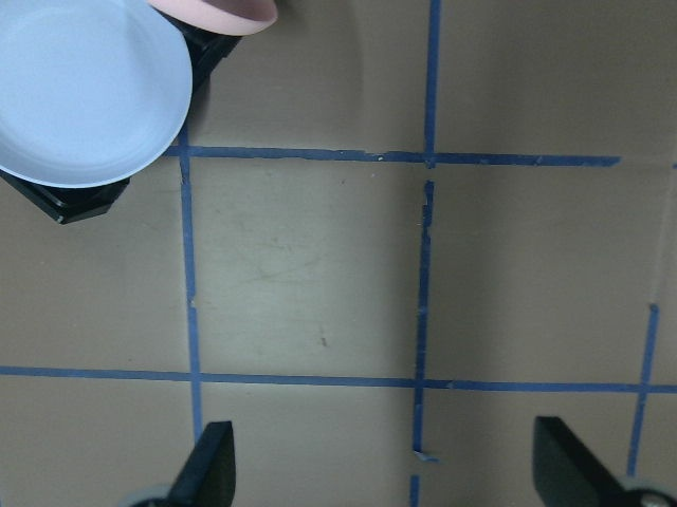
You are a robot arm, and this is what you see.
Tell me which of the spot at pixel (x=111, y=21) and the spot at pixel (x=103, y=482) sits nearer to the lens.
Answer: Of the two, the spot at pixel (x=111, y=21) and the spot at pixel (x=103, y=482), the one nearest the camera is the spot at pixel (x=111, y=21).
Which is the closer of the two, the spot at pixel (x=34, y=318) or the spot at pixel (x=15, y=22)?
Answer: Between the spot at pixel (x=34, y=318) and the spot at pixel (x=15, y=22), the one closer to the camera is the spot at pixel (x=15, y=22).
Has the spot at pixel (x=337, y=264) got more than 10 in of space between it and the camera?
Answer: yes
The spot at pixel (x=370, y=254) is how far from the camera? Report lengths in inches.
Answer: From the viewpoint of this photo, the spot at pixel (x=370, y=254) is 20.0 in away.
